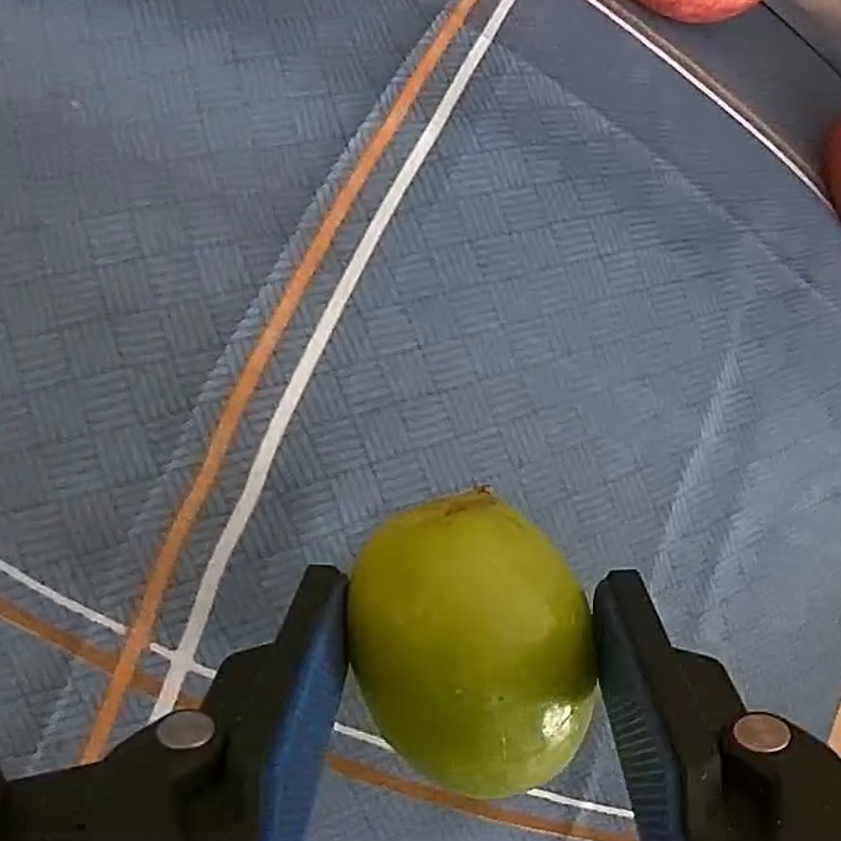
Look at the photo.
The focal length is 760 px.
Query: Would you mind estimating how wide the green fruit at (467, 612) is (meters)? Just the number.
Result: 0.036
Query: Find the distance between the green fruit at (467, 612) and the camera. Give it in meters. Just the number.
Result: 0.103
